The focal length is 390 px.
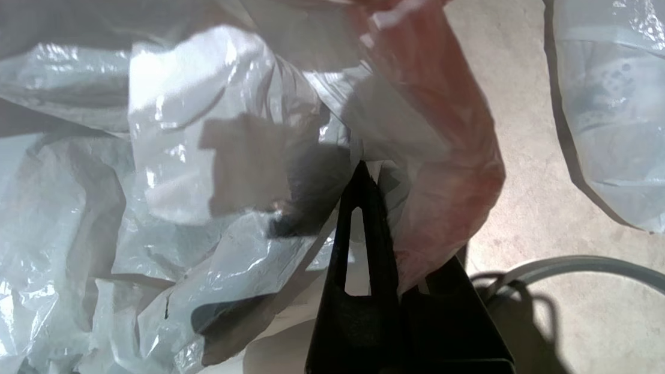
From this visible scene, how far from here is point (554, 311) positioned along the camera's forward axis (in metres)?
0.31

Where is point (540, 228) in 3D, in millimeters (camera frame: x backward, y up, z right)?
(-320, -36, 180)

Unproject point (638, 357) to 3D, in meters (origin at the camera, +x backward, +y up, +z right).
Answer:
(-0.296, -0.139, 0.250)

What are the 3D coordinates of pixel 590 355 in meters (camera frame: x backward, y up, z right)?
(-0.304, -0.140, 0.215)

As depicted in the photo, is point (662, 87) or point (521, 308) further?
point (521, 308)

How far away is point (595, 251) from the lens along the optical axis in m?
0.31

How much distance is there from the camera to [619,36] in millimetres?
268

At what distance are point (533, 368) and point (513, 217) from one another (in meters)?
0.13

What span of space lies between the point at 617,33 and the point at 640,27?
0.01m

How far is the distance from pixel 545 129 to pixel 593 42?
76mm

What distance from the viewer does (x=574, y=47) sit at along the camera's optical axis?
0.29 metres

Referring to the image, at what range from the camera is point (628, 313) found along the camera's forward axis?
301mm

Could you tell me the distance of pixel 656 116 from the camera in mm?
254

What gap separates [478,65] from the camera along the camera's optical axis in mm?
341

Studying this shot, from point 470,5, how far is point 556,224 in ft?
0.69

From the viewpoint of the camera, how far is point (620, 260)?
305 mm

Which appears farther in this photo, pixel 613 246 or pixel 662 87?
pixel 613 246

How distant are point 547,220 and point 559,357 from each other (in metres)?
0.12

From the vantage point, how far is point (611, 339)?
0.30 m

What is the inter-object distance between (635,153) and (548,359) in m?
0.18
